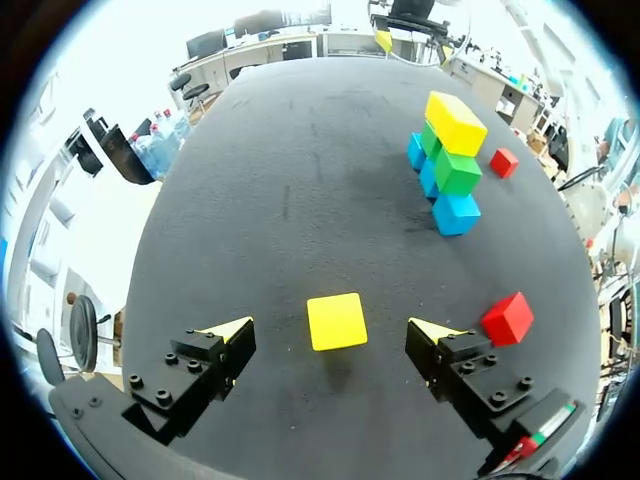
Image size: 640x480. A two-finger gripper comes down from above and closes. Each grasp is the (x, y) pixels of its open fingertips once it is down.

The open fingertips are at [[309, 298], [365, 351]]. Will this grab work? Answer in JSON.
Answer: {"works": true}

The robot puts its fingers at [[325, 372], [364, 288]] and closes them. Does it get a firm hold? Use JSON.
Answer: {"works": true}

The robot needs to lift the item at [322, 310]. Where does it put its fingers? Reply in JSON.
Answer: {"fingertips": [[296, 328], [375, 321]]}

